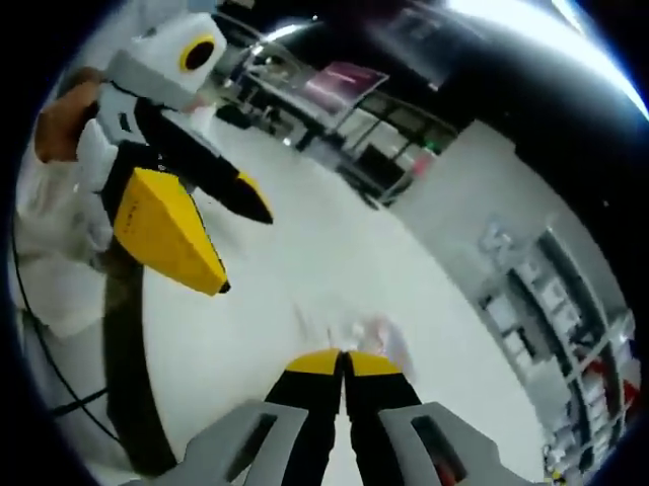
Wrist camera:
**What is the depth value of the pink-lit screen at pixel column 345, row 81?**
around 21.9 in

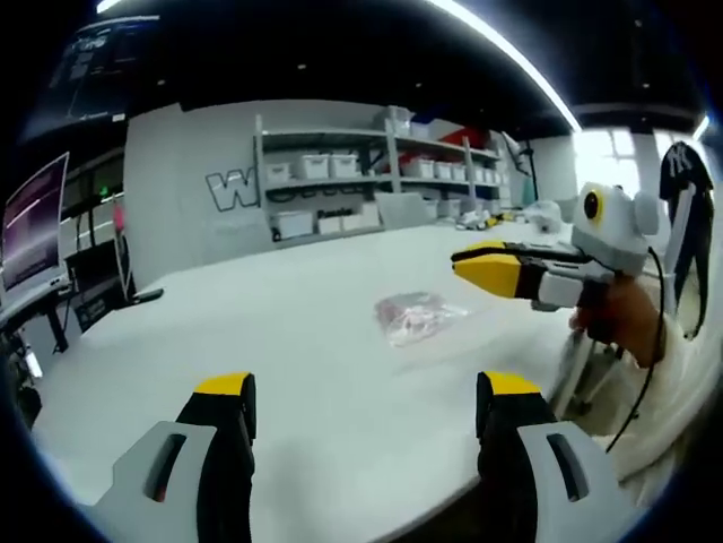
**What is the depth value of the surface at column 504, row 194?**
around 146.4 in

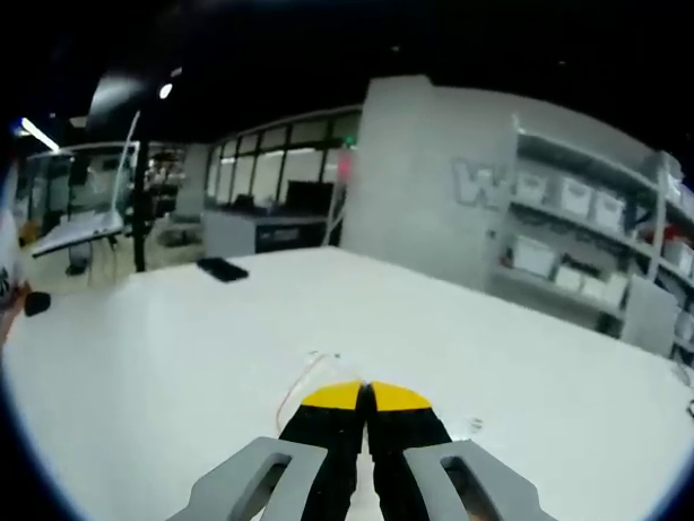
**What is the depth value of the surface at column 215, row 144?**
around 187.0 in

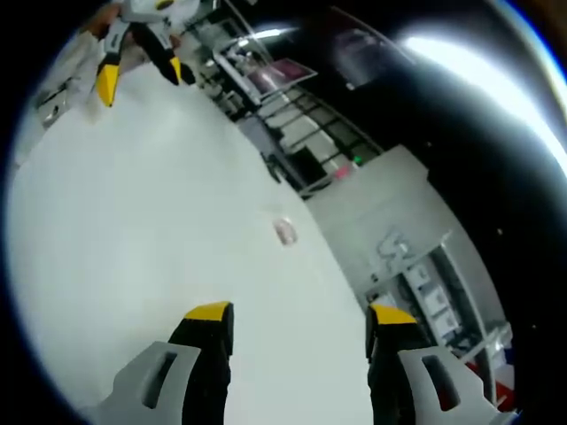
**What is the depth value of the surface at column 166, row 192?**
around 6.8 in

